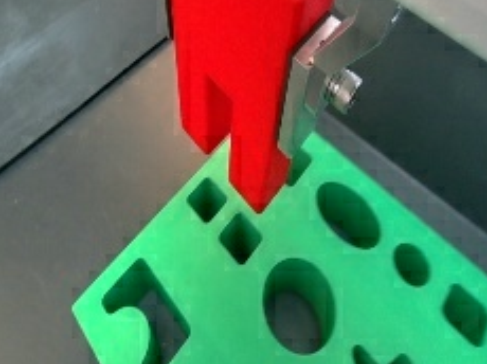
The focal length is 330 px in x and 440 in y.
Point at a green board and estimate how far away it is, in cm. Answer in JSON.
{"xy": [390, 303], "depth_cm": 23.7}
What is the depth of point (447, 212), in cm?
32.6
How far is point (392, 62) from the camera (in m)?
0.323
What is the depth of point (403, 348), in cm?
22.2
